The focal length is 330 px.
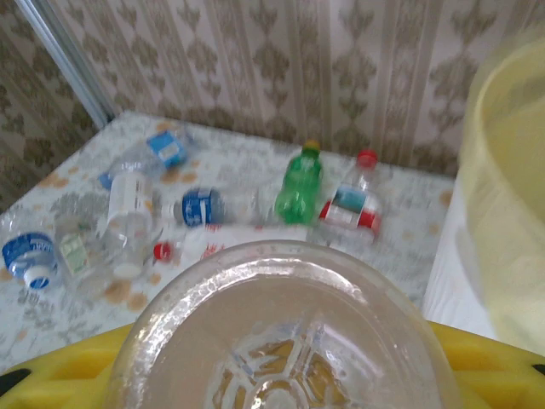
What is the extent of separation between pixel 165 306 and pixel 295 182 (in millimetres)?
452

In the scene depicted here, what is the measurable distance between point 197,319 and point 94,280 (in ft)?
1.560

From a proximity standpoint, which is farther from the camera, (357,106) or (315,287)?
(357,106)

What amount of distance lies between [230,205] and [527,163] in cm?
36.9

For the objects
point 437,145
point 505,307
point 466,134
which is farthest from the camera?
point 437,145

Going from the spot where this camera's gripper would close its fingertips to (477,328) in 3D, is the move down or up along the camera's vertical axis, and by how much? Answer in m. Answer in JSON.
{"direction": "down", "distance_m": 0.044}

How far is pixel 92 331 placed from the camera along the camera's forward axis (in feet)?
1.505

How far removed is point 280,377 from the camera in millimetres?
66

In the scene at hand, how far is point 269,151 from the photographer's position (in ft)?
2.140

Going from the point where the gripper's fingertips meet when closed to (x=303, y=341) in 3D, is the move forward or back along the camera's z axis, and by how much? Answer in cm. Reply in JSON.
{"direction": "back", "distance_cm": 2.6}

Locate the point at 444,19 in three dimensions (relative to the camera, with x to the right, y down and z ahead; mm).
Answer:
(208, -228, 405)

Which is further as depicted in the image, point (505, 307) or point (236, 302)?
point (505, 307)

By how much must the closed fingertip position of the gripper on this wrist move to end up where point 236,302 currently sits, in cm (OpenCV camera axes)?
(-0.9, -1.6, -2.6)

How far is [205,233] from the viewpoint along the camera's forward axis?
49.0 centimetres

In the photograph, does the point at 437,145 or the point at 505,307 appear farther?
the point at 437,145

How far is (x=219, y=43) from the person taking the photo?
0.571 m

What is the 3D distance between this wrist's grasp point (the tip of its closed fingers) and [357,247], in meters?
0.410

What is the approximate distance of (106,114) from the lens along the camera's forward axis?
849mm

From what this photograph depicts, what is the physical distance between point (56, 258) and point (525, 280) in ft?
1.934

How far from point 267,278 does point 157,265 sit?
490mm

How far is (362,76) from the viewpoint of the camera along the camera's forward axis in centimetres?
50.4

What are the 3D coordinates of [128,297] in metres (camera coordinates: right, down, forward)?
(-0.216, 0.137, 0.485)

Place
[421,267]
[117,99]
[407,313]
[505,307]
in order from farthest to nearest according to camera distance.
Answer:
[117,99], [421,267], [505,307], [407,313]

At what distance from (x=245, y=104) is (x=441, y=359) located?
2.077 ft

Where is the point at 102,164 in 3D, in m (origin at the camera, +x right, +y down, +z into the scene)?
(-0.367, -0.086, 0.704)

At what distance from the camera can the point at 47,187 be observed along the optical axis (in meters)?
0.681

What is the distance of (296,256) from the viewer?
6.8 cm
